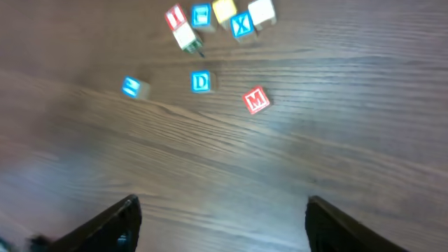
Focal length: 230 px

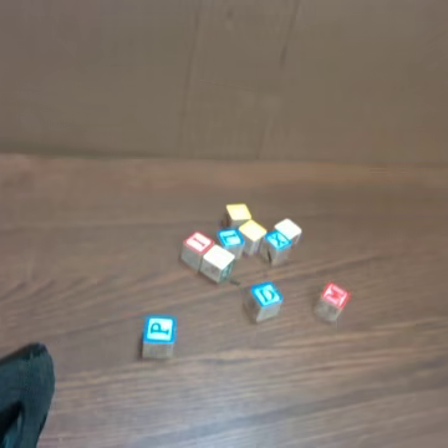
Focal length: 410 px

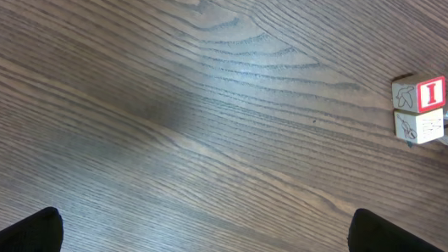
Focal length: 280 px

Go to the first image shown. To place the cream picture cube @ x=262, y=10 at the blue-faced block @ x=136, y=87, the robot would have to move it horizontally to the left in the image.
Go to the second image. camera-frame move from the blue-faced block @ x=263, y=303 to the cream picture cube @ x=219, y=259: 53 mm left, 47 mm up and 35 mm forward
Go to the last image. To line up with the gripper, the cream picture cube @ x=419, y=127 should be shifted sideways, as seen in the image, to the left.
